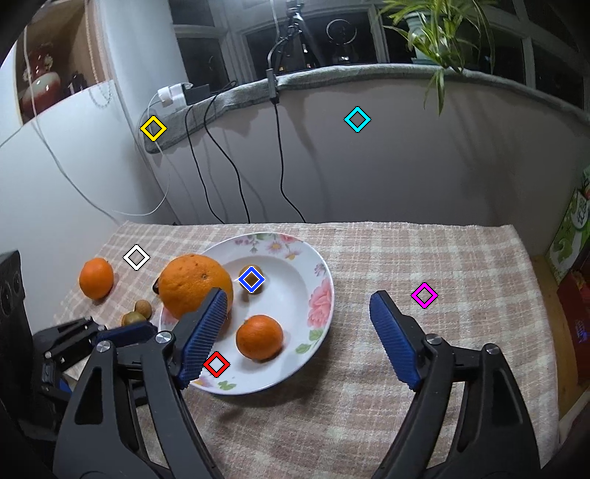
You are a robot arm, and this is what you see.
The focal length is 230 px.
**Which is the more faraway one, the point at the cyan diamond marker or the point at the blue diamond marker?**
The point at the cyan diamond marker.

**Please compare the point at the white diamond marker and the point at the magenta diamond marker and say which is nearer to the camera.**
The point at the magenta diamond marker.

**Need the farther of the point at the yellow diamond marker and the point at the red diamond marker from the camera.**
The point at the yellow diamond marker.

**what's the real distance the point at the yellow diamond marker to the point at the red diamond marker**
57.3 centimetres.

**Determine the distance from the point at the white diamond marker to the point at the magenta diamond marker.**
44.9 centimetres.

